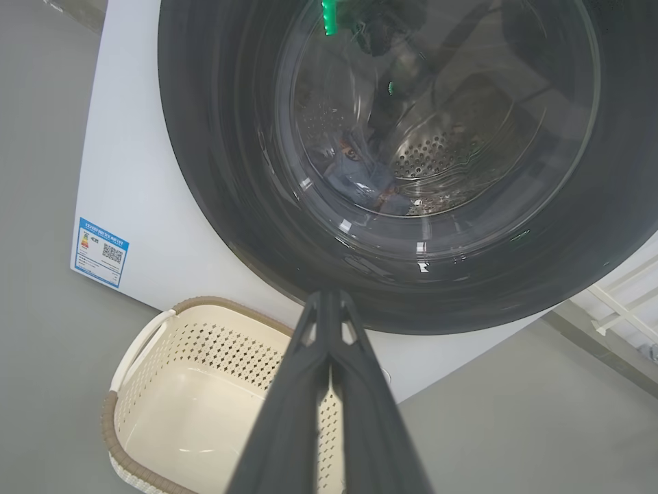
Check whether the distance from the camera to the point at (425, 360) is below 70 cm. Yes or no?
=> Yes
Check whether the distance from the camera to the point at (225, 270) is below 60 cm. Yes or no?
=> Yes
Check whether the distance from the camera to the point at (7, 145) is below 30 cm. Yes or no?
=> No
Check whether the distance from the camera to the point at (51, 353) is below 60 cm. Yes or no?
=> Yes
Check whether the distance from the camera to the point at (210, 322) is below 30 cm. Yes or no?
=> No
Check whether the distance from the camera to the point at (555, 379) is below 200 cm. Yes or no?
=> Yes
